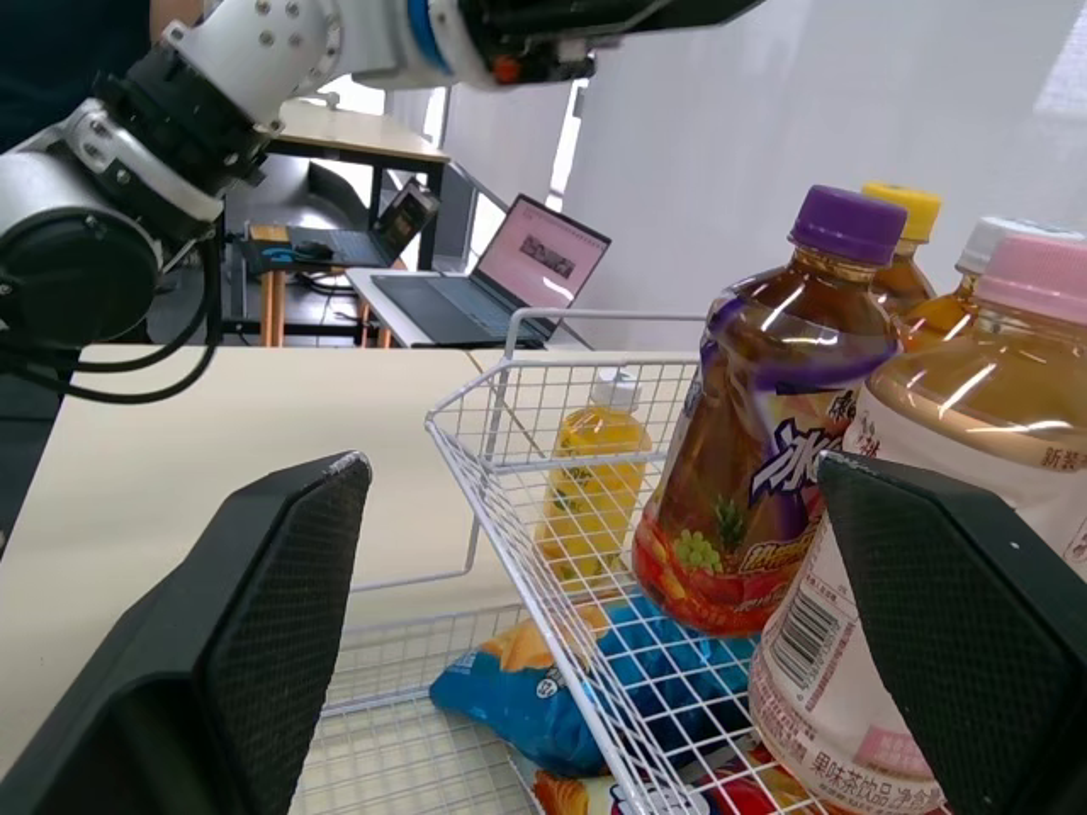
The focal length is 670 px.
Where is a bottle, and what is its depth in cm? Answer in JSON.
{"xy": [794, 338], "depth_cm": 19.3}
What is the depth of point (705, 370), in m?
0.22
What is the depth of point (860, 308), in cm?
19.5
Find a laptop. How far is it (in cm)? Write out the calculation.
Pixel: (540, 258)
Opposite edges: (417, 321), (586, 228)
Size in the image = √((586 − 417)² + (321 − 228)²) = 193 px
Actual size ≈ 34.4 cm
Depth = focal length × actual size / size in the image = 670 × 34.4 / 193 = 119.4 cm
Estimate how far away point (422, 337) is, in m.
1.08
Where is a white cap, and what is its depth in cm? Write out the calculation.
Pixel: (617, 391)
Opposite edges: (595, 382), (639, 396)
Size in the image = √((639 − 595)² + (396 − 382)²) = 46 px
Actual size ≈ 2.8 cm
Depth = focal length × actual size / size in the image = 670 × 2.8 / 46 = 40.8 cm
